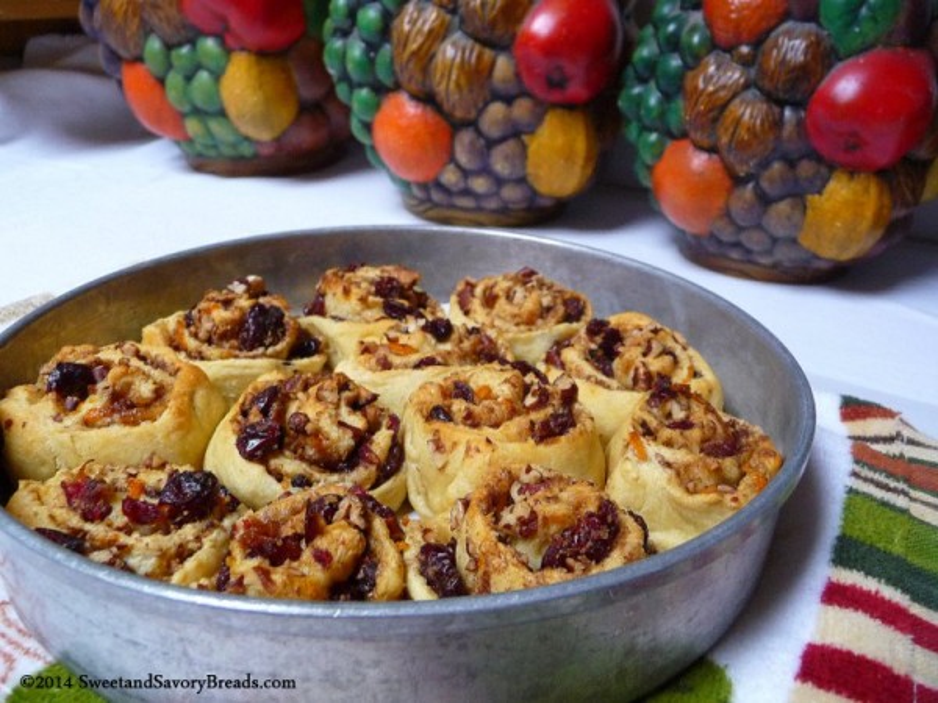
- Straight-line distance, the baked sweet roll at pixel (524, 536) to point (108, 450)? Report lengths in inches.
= 5.7
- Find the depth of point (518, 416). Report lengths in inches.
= 18.3
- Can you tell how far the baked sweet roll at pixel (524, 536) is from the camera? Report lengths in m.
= 0.401
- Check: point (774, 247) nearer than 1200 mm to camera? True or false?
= true
